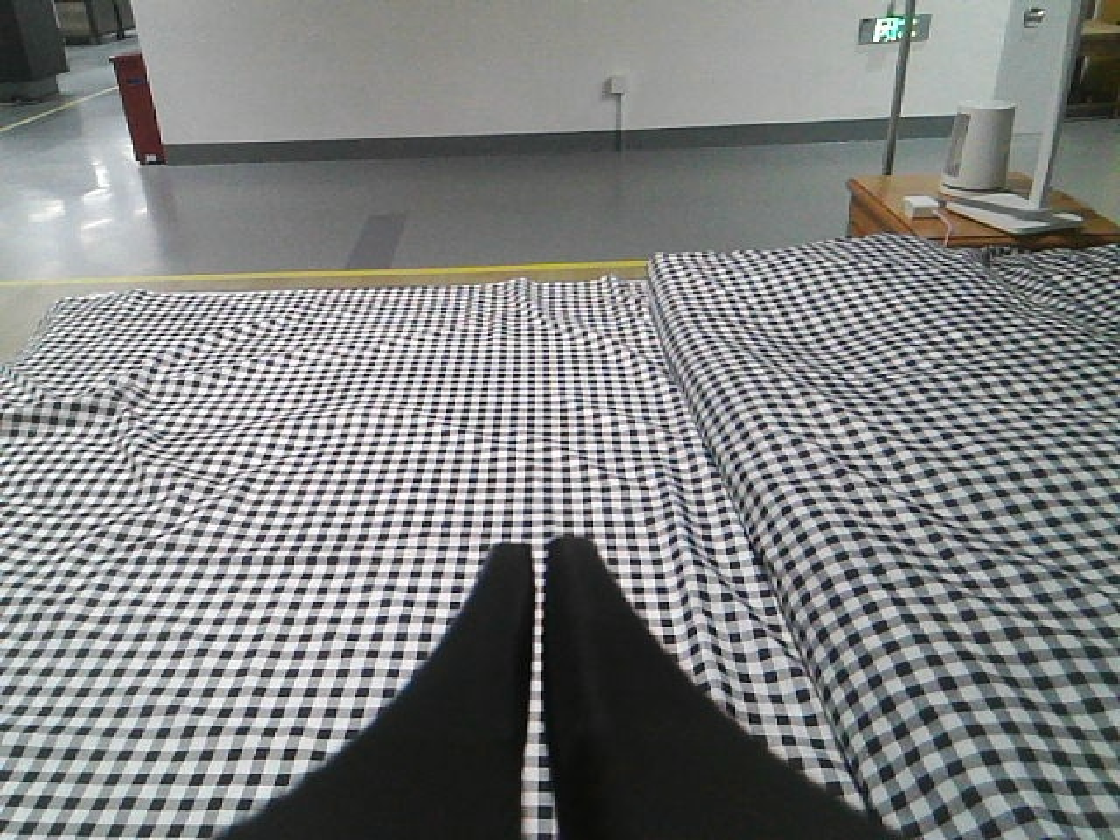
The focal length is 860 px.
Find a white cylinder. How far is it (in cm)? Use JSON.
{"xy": [986, 121], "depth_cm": 185.9}
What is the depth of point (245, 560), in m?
0.849
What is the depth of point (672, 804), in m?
0.061
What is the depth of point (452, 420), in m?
1.092
